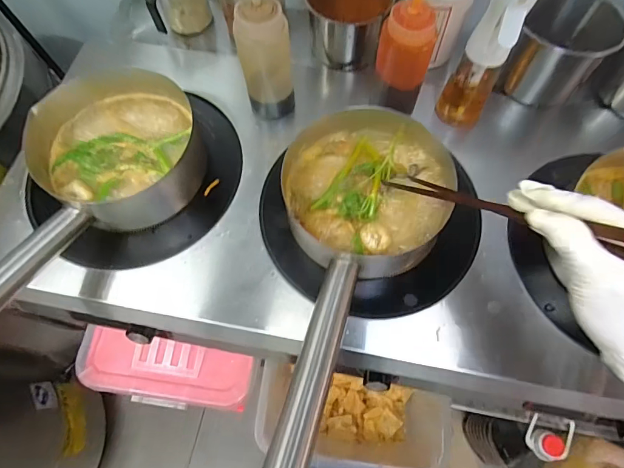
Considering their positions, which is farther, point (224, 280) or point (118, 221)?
point (224, 280)

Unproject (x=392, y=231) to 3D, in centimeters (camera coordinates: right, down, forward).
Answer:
(9.9, -0.4, 49.8)

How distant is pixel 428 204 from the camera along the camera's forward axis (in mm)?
505

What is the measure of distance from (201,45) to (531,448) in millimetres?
1026

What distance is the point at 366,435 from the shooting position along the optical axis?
80.5 centimetres

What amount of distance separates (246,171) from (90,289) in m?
0.298

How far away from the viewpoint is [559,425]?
0.879 metres

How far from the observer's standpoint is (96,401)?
104.5cm

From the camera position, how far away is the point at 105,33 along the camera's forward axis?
34.79 inches

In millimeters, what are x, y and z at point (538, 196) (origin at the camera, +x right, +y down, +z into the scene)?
(159, -26, 282)

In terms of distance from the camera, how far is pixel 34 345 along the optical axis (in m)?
1.173

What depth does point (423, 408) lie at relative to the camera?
0.846 m

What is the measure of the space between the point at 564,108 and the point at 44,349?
1399 mm

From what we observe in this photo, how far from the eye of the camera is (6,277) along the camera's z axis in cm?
42.5

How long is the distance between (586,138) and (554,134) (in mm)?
49

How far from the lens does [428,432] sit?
0.832 metres

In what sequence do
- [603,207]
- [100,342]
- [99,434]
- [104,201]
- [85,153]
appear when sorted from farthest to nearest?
[99,434], [100,342], [85,153], [104,201], [603,207]

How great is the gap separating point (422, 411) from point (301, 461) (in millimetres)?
598

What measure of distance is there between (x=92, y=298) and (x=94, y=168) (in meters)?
0.180

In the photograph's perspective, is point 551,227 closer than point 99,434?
Yes

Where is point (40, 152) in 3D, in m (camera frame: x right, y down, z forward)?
(-0.350, -0.107, 0.534)

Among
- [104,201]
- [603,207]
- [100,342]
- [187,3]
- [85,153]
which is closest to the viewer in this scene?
[603,207]
